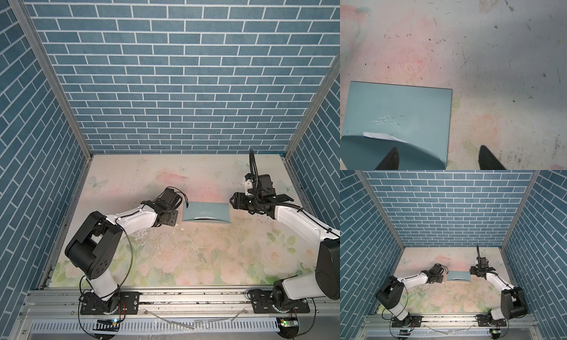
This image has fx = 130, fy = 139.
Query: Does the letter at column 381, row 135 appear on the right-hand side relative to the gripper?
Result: No
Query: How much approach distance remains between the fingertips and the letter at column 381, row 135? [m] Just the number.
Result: 0.102
